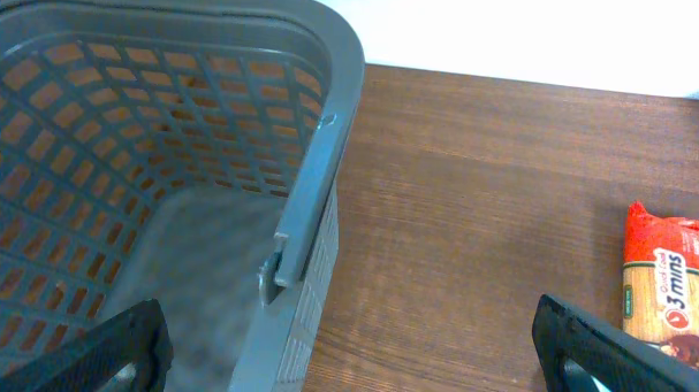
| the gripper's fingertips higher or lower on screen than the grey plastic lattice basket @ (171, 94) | lower |
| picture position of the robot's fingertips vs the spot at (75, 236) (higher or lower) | lower |
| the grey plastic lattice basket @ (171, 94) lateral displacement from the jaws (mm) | 166 left |
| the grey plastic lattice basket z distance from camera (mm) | 341 |
